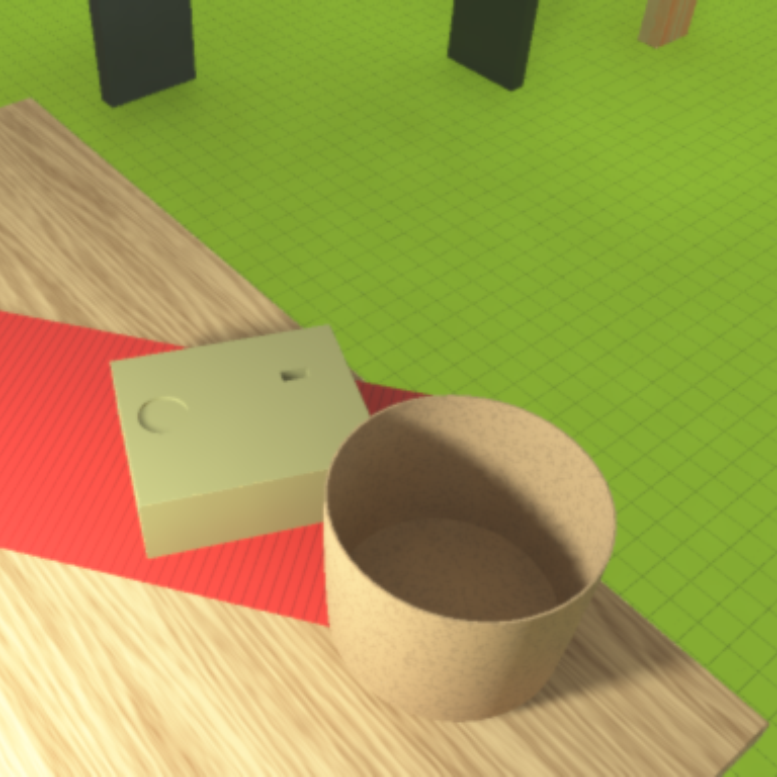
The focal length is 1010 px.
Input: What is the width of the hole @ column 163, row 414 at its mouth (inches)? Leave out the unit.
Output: 1.7
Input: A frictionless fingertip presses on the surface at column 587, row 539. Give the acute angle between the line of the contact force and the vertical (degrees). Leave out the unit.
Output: 87
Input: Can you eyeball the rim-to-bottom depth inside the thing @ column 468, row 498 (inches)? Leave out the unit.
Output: 5.6
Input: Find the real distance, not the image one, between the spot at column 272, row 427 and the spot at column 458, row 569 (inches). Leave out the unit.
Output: 7.6
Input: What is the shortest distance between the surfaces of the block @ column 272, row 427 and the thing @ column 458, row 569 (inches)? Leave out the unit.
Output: 0.5
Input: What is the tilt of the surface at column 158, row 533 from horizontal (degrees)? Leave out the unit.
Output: 90
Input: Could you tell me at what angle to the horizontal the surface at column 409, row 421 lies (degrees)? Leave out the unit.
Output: 89
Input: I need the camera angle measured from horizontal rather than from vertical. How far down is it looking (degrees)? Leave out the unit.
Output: 45
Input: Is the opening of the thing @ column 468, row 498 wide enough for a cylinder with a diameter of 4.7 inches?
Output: Yes.
